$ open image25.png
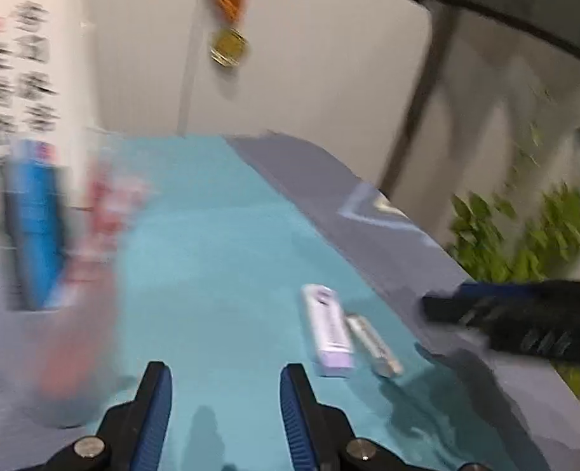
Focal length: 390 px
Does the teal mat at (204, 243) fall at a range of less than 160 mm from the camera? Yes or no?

no

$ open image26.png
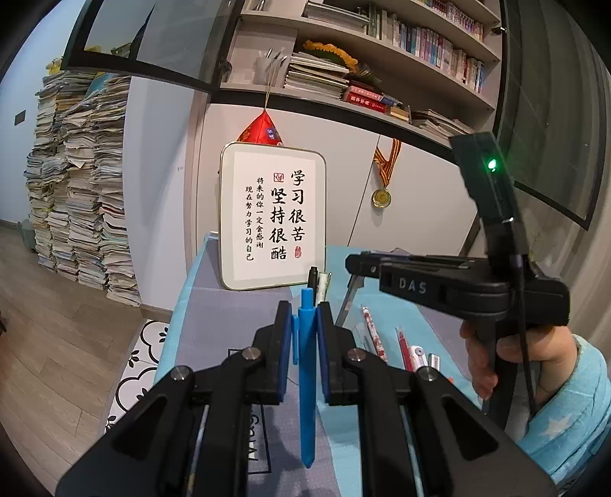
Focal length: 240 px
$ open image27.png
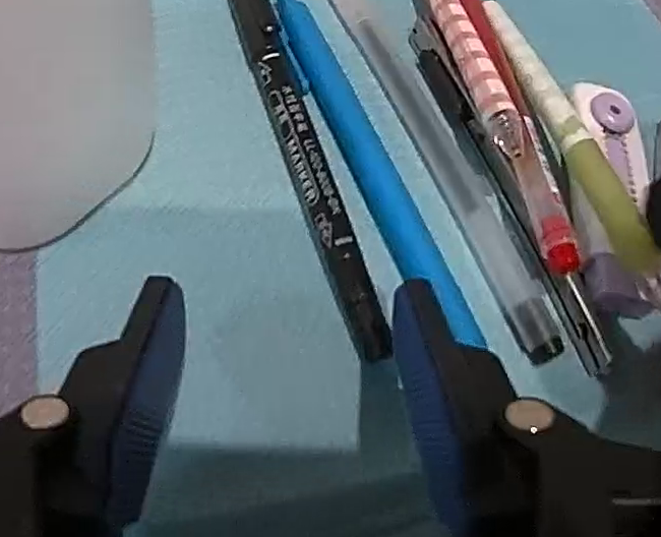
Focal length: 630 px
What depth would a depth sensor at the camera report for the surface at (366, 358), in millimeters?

About 143 mm.

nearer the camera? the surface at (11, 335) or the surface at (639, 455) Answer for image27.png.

Going with the surface at (639, 455).

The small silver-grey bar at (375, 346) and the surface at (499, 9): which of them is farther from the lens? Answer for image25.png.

The surface at (499, 9) is further away.

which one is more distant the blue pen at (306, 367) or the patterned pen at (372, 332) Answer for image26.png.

The patterned pen is farther.

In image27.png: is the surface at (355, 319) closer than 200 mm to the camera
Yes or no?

yes

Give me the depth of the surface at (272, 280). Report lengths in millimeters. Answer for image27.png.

The camera is 149 mm from the surface at (272, 280).

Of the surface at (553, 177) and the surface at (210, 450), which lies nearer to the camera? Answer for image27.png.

It's the surface at (210, 450).

